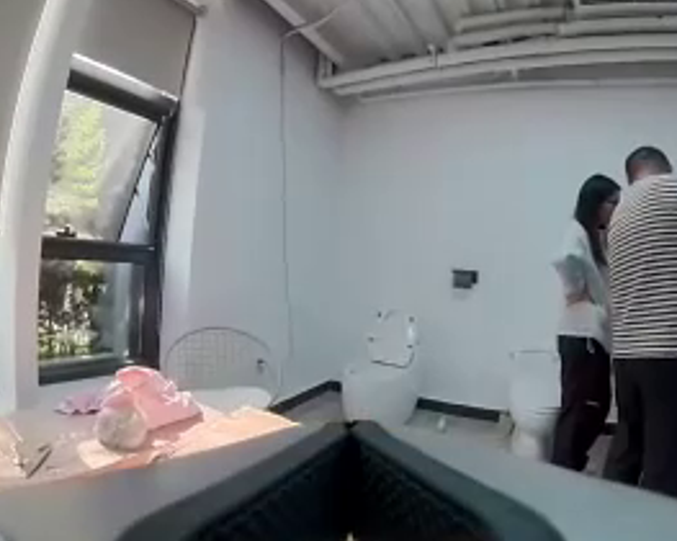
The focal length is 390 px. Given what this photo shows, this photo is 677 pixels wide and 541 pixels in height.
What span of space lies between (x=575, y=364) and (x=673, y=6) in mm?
2021

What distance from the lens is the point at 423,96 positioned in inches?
114.37

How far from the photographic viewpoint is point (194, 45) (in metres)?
1.99

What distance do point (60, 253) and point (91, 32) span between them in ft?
3.56

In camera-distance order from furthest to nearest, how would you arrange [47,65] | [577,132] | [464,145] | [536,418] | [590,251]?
[464,145] > [577,132] > [536,418] > [590,251] > [47,65]

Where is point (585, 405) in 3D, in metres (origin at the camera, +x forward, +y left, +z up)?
(1.564, -1.125, -0.644)

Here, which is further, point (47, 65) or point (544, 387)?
point (544, 387)

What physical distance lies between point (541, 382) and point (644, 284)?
1.12 m

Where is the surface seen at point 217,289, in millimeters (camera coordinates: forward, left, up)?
(2125, 675, -113)

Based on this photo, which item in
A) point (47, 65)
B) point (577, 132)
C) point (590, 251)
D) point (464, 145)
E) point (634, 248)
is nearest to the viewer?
point (634, 248)

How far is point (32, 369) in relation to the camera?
1.27 metres

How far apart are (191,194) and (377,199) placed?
1.59 m

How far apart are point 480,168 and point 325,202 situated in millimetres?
1235

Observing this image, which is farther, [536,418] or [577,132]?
[577,132]

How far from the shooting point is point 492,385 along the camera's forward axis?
2653 millimetres

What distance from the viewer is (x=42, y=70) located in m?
1.19

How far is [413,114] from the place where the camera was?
294.7 centimetres

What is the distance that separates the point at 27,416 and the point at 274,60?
7.772ft

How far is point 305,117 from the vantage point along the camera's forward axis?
2.74m

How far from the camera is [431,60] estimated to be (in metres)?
2.38

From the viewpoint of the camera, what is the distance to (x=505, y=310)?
103.12 inches

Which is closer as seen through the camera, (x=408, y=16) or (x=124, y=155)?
(x=124, y=155)

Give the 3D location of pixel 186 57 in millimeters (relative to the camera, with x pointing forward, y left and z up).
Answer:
(1982, 898, 1217)
